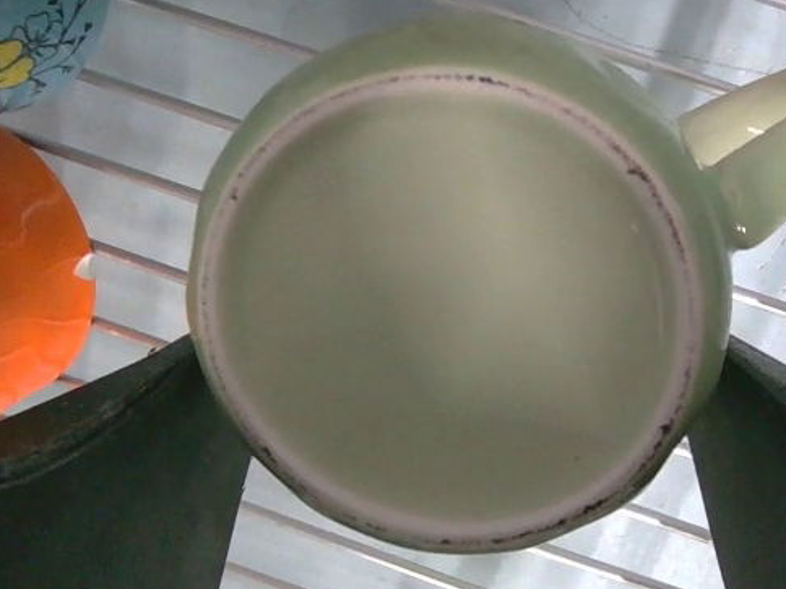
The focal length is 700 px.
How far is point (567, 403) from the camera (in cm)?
10.2
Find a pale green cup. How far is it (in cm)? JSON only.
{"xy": [470, 227], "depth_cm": 9.7}
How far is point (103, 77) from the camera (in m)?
0.23
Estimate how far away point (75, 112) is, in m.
0.24
